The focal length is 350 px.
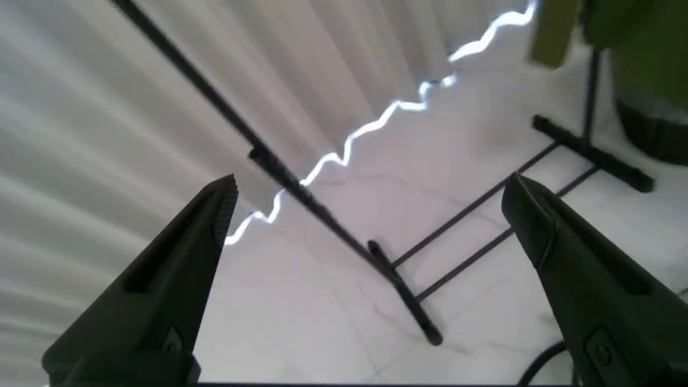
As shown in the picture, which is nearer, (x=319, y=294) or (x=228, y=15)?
(x=228, y=15)

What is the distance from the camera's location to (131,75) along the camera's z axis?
1042mm

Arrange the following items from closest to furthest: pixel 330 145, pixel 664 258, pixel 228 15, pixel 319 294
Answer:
pixel 664 258 → pixel 228 15 → pixel 319 294 → pixel 330 145

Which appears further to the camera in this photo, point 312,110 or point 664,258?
point 312,110

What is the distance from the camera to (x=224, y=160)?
1.372m

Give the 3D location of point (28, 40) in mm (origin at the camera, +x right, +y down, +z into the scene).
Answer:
(-791, -389, 874)

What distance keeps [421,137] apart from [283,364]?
3.294ft

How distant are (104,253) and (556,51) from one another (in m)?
1.547

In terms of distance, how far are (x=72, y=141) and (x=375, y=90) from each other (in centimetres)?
109.3

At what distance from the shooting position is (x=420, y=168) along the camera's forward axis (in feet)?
4.445

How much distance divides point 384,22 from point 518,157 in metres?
0.682

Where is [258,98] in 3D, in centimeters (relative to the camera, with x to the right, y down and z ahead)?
(-30.5, -35.1, 127.7)

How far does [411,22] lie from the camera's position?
1.331 metres

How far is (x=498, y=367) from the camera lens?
35.71 inches

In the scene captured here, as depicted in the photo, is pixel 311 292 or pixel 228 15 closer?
pixel 228 15

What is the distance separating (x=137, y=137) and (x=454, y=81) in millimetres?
1263

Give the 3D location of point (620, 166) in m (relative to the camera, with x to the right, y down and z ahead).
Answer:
(0.803, -0.082, 0.999)

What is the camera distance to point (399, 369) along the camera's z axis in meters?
1.011

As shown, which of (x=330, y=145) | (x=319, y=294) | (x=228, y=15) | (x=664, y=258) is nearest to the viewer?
(x=664, y=258)

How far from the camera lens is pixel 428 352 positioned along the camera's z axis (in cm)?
100.1

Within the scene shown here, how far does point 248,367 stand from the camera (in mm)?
1243

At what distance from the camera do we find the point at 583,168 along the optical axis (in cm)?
107.2

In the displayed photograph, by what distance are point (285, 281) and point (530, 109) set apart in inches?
44.06
